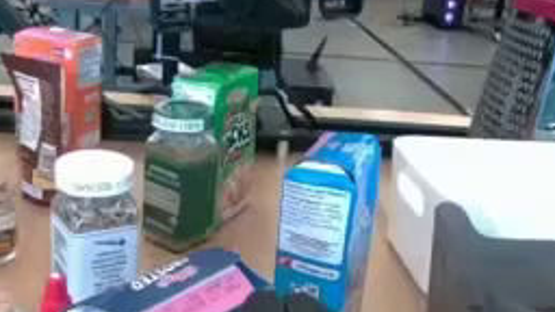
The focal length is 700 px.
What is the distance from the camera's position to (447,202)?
17.94 inches

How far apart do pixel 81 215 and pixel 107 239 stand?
2.1 cm

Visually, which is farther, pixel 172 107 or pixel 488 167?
pixel 488 167

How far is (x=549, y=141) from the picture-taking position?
25.33 inches

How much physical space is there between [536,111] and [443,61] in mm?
3515

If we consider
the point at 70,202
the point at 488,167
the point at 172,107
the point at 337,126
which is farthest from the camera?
the point at 337,126

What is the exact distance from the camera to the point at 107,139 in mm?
747

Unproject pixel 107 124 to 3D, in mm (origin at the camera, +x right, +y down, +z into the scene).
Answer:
(-184, -34, 753)

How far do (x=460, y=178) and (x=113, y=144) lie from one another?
0.358m

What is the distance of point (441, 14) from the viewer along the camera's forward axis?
15.625 feet

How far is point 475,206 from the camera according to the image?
594 mm

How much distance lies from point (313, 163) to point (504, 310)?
119 mm

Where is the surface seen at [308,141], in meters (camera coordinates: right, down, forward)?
(0.033, -0.015, 0.779)

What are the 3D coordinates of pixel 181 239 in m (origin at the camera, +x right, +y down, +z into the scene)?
(-0.074, 0.063, 0.530)

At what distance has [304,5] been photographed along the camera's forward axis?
55.2 centimetres

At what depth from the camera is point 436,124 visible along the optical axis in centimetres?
87.4

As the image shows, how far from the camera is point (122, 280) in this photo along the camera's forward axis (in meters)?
0.407

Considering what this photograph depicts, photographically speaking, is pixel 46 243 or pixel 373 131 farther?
pixel 373 131

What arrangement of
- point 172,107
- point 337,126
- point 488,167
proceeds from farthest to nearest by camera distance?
1. point 337,126
2. point 488,167
3. point 172,107

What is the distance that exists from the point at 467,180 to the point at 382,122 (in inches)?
10.36

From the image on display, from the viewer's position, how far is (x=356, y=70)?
3.871 meters

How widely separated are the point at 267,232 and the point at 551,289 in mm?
215
